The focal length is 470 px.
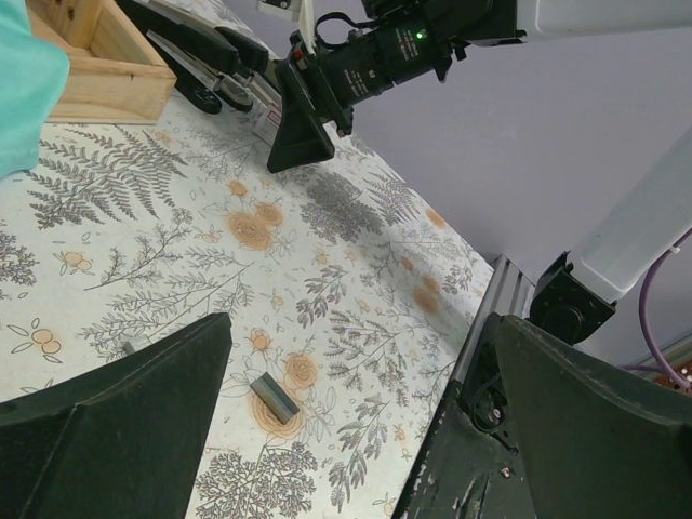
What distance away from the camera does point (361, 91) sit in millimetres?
458

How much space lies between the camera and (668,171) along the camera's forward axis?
0.37 m

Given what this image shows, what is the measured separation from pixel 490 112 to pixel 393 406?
20.60 inches

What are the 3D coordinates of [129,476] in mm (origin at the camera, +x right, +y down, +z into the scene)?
(-41, 41, 89)

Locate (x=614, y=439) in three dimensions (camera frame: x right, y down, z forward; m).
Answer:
(0.046, 0.031, 0.076)

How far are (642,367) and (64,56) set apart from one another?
0.87 meters

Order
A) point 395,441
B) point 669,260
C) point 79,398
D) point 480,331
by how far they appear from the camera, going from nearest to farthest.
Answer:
1. point 79,398
2. point 395,441
3. point 480,331
4. point 669,260

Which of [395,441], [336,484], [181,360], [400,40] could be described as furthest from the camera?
[400,40]

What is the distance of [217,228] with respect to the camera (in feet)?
1.32

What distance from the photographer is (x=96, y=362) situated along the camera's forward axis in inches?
10.61

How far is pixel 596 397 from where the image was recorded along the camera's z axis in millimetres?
83

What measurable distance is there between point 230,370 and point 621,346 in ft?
2.33

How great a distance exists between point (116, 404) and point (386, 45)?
1.371ft

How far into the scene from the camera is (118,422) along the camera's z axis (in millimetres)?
85

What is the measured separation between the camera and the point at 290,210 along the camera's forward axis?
0.49 meters

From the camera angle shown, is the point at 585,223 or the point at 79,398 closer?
the point at 79,398

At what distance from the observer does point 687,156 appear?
1.179 ft

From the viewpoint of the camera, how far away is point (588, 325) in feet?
1.40

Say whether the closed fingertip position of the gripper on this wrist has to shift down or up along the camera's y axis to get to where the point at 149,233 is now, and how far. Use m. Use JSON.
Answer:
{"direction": "up", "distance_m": 0.040}

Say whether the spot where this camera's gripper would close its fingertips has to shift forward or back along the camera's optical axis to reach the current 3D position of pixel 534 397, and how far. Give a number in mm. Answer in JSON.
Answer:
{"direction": "back", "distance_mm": 36}

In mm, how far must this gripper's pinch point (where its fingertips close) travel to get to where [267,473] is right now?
183

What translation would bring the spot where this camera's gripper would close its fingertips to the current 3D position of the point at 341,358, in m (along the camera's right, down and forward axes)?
(-0.009, 0.062, 0.240)

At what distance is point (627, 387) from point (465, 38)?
390 mm

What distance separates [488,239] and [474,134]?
18.1 centimetres

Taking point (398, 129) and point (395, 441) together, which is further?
point (398, 129)

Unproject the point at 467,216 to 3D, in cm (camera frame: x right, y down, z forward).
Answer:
(21.2, -7.4, 79.7)

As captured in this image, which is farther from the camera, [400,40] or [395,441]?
[400,40]
